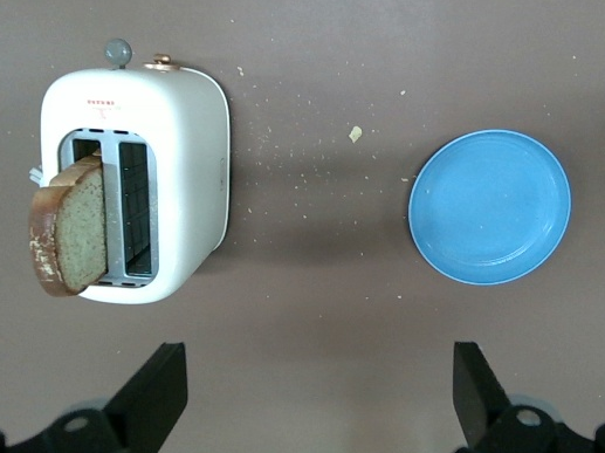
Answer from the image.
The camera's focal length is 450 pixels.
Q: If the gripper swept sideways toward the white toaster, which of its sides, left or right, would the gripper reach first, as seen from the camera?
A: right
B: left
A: A
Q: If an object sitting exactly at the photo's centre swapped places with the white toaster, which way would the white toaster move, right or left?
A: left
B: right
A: B
